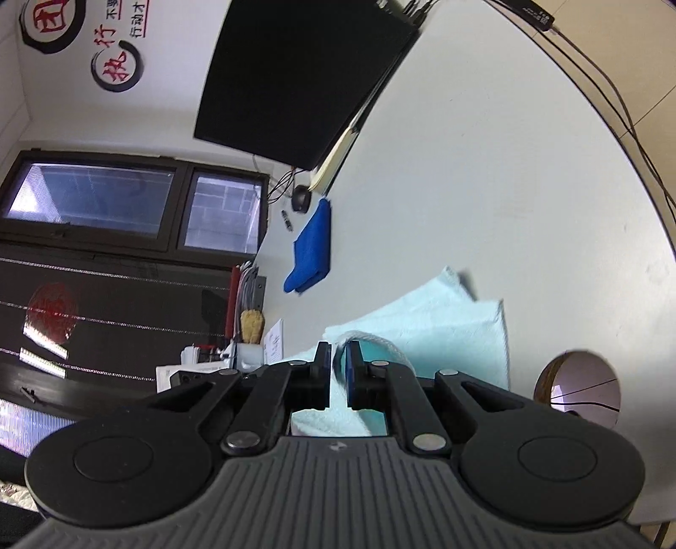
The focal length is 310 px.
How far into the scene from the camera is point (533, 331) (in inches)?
6.40

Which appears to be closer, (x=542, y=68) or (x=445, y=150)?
(x=542, y=68)

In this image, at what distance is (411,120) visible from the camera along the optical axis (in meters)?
0.314

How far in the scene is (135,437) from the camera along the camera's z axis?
0.154ft

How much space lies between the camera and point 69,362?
1.085 metres

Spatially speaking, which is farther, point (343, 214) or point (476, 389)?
point (343, 214)

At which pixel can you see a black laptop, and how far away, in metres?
(295, 76), 0.359 metres

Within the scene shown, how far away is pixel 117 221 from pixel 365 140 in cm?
164.5

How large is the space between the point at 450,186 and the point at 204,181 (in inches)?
74.38

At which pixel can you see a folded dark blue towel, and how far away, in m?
(310, 253), 0.502 m

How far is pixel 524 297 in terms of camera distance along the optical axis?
0.173 m

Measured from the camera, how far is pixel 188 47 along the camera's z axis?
1.250 m

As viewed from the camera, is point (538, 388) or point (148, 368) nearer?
point (538, 388)

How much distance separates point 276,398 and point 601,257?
16.9 centimetres

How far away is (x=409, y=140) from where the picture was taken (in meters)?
0.315

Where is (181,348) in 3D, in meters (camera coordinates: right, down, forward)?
(-0.747, 0.359, 1.389)

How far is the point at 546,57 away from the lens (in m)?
0.146

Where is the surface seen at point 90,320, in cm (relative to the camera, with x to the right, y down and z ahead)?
(-121.4, 22.7, 121.9)

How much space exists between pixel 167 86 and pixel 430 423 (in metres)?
2.044
